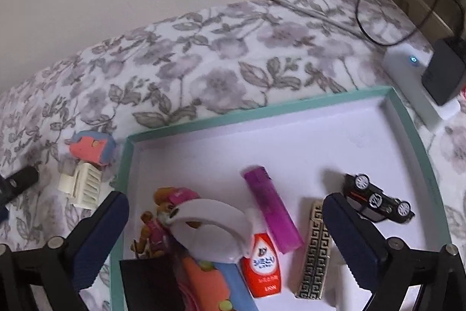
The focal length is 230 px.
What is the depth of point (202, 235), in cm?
16.7
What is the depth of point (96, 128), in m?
0.305
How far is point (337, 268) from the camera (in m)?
0.145
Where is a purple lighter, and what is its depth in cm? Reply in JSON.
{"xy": [272, 208], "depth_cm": 18.3}
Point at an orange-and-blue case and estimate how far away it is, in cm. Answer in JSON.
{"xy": [219, 290], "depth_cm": 14.4}
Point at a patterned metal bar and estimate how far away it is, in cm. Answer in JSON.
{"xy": [315, 252], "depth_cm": 14.9}
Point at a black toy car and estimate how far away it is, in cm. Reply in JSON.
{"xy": [376, 198], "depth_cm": 14.4}
